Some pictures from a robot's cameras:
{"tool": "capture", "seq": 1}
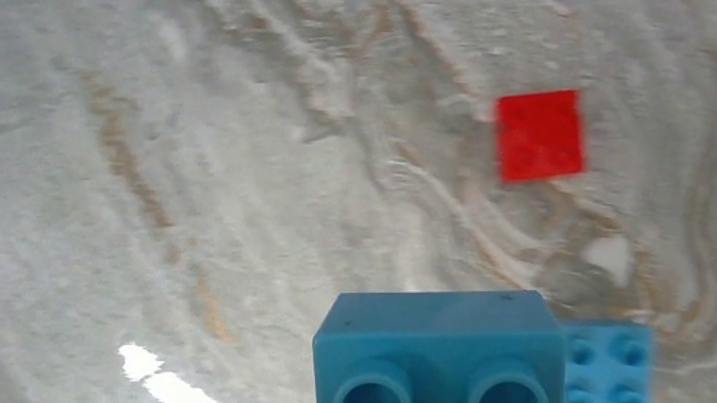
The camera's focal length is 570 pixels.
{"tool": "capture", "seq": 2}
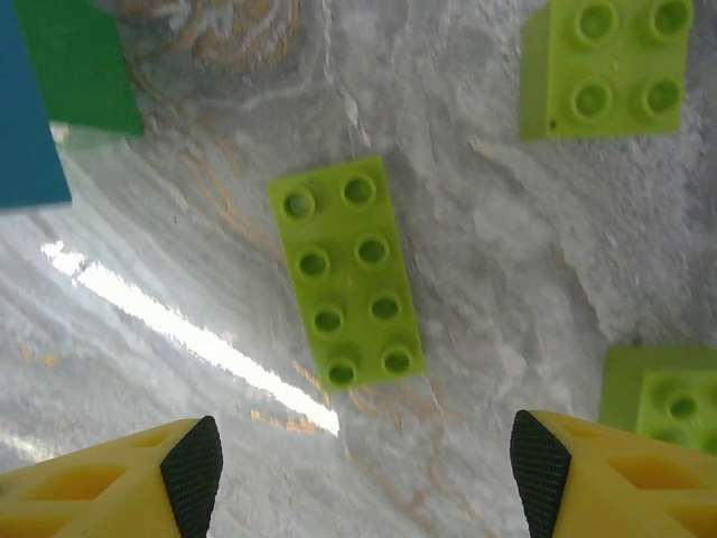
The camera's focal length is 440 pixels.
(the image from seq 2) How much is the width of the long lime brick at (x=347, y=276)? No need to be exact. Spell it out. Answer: Three centimetres
